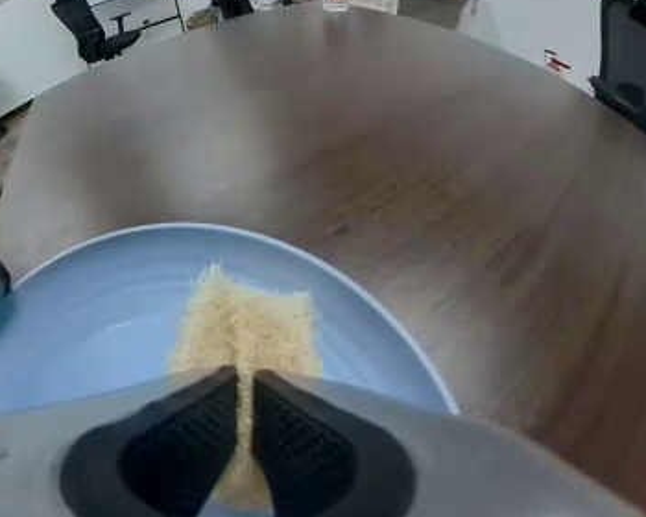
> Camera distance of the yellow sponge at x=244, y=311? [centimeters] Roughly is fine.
About 12 centimeters
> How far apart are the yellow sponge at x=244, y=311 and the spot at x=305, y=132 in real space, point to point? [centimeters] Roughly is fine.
About 18 centimeters
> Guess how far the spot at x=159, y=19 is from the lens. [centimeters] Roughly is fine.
About 233 centimeters
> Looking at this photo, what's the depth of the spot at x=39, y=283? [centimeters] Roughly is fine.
About 10 centimeters
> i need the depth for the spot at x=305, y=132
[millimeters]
About 234 millimeters
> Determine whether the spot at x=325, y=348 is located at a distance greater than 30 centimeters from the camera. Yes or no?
No
